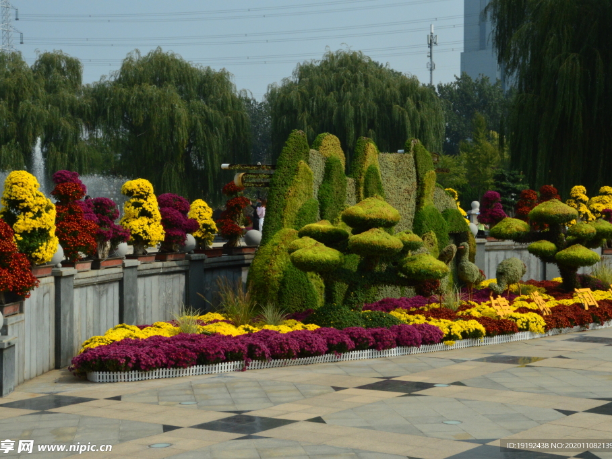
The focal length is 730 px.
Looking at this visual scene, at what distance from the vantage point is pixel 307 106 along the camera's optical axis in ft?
110

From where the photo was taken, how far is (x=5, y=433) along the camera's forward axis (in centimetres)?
636

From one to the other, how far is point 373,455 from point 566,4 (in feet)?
68.9

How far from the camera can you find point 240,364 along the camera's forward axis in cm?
950

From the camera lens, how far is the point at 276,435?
6.21m

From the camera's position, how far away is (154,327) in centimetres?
1088

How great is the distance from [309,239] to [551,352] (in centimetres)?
400

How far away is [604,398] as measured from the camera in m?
7.51

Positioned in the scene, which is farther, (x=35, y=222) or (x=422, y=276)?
(x=422, y=276)

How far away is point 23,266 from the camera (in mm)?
8619

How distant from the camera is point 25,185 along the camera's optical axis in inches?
365

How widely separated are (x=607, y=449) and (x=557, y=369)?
11.9 ft

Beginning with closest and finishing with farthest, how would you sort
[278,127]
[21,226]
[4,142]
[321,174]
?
[21,226] < [321,174] < [4,142] < [278,127]

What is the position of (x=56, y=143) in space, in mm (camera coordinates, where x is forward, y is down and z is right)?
(28855, -3395, -9825)

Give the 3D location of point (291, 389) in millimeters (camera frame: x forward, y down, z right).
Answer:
(8167, 1786, -162)

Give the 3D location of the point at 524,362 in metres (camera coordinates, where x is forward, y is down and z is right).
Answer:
(9.75, 1.78, 2.92)

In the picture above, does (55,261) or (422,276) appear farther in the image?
(422,276)

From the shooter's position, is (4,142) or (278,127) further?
(278,127)

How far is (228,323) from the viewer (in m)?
11.6

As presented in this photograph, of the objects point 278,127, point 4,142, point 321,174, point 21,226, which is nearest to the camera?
point 21,226

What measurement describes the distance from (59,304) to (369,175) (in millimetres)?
6706

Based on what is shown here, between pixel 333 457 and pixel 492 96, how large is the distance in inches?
3012

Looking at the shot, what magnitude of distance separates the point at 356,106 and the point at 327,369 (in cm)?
2480
